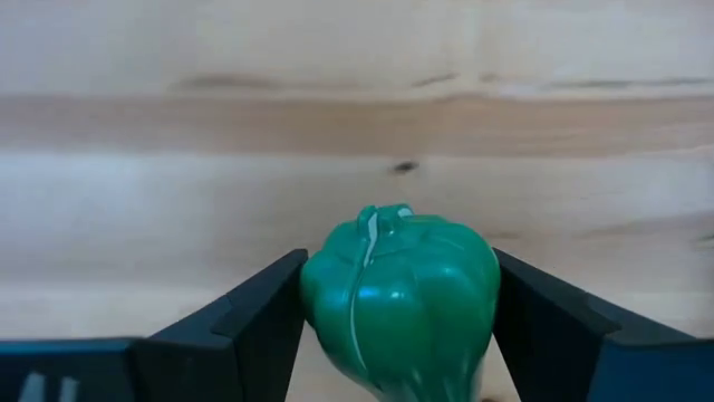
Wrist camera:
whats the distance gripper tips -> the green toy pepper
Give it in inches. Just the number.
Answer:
1.3
